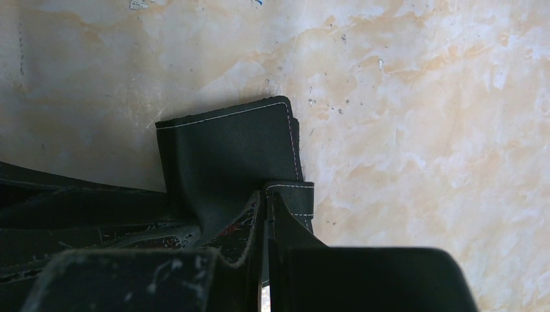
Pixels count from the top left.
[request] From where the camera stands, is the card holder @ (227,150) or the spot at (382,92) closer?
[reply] The card holder @ (227,150)
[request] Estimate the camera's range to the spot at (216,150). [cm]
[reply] 14.9 cm
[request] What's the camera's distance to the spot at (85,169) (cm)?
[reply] 14.2 cm
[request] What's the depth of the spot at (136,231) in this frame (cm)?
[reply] 11.5 cm
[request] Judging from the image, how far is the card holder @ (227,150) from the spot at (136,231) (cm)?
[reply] 5.8 cm
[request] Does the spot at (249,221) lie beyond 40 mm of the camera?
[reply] Yes
